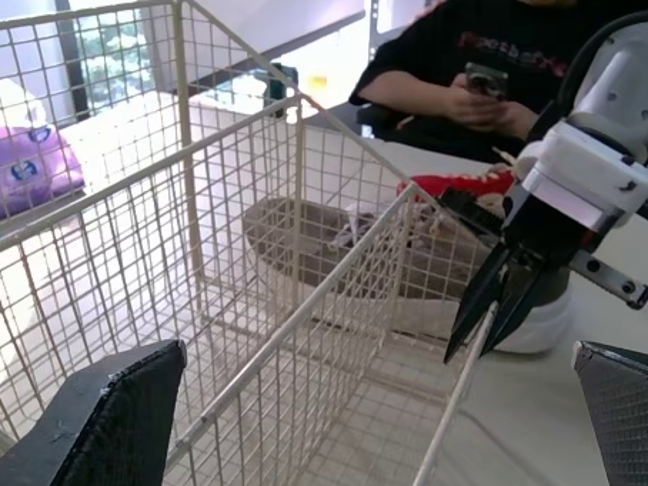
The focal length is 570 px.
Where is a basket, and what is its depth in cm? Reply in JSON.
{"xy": [316, 409], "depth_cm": 34.8}
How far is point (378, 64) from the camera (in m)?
1.193
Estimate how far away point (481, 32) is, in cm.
117.3
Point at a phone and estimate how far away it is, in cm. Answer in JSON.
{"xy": [484, 80], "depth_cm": 96.5}
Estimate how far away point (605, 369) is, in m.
0.092
